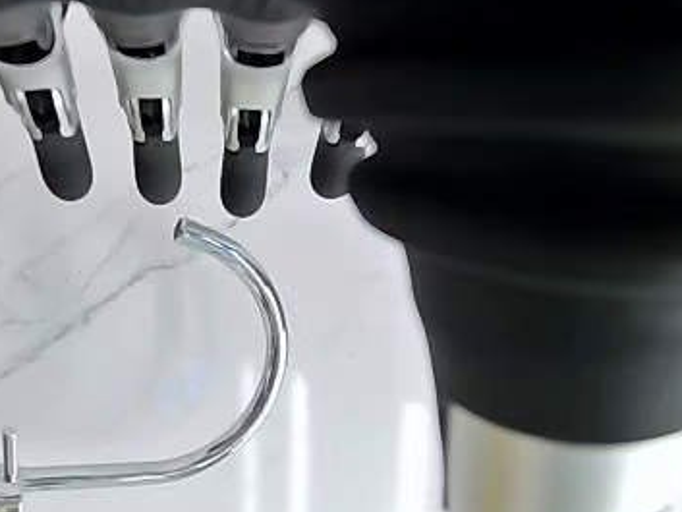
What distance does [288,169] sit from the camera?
632 mm

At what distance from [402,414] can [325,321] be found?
13.8 centimetres

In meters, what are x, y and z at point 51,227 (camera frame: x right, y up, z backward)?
(-0.273, 0.028, -0.541)

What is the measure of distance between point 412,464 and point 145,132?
58.5 centimetres

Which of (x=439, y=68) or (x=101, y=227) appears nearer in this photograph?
(x=439, y=68)

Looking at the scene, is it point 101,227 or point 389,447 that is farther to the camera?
point 389,447

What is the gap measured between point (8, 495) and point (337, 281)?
1.232 ft

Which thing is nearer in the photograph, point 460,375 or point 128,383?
point 460,375

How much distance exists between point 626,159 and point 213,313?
1.867ft

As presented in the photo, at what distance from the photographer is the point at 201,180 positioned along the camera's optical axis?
1.962 feet

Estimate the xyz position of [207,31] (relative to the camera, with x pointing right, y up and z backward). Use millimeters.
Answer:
(-133, 217, -605)

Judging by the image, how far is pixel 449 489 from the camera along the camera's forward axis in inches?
2.87

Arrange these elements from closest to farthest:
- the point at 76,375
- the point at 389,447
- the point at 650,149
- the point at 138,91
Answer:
the point at 650,149 < the point at 138,91 < the point at 76,375 < the point at 389,447

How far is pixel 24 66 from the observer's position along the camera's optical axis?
0.408ft

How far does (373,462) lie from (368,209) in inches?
24.90

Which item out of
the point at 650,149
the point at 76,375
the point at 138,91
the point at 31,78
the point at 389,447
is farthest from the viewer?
the point at 389,447

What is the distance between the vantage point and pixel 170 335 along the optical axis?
0.579 metres

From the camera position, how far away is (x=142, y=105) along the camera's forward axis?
0.158 m

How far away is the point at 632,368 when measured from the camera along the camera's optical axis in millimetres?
56

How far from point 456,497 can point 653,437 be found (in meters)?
0.022

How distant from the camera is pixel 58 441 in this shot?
1.748 ft

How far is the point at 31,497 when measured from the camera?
52.1 cm

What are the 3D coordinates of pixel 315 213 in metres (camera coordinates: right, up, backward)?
(-0.029, 0.043, -0.640)
